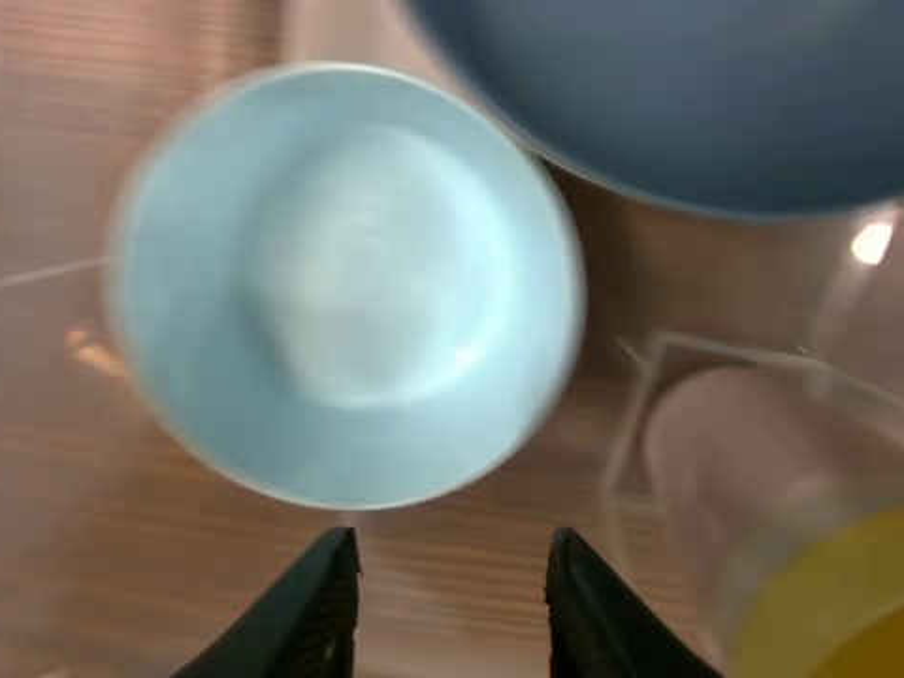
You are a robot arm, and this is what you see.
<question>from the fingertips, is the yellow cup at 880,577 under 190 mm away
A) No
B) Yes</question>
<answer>B</answer>
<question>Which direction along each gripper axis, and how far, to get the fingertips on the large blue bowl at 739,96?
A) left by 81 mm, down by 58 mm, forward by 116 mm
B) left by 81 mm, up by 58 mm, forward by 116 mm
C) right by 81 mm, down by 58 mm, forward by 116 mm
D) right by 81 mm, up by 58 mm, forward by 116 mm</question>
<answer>D</answer>
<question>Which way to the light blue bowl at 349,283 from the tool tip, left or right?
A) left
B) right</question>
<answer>A</answer>
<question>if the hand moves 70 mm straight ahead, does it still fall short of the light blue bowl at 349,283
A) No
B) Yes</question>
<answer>B</answer>
